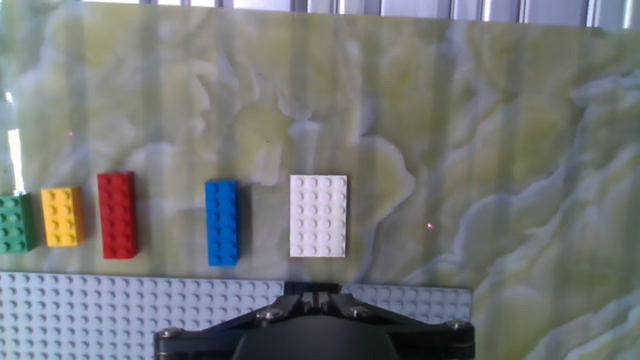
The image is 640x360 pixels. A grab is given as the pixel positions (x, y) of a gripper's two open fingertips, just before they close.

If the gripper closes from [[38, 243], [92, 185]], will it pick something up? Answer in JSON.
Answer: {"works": false, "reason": "blocked"}

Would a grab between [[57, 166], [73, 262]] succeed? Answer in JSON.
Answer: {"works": true}

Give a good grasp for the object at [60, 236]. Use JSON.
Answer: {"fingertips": [[66, 160], [66, 265]]}

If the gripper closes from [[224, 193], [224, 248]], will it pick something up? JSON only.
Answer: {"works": false, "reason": "too_narrow"}

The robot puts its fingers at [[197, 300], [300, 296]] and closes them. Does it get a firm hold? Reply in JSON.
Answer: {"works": false, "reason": "misses"}

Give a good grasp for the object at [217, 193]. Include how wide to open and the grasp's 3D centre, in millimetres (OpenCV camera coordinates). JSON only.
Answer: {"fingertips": [[188, 221], [256, 220]], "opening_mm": 38, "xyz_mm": [-57, 26, 257]}

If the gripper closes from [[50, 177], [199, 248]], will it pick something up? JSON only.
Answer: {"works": false, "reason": "blocked"}

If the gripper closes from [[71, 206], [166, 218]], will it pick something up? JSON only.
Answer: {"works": false, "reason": "blocked"}

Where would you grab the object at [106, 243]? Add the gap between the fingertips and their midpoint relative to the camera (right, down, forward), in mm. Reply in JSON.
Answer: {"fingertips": [[117, 276], [118, 146]], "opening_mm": 75, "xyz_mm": [-115, 21, 254]}

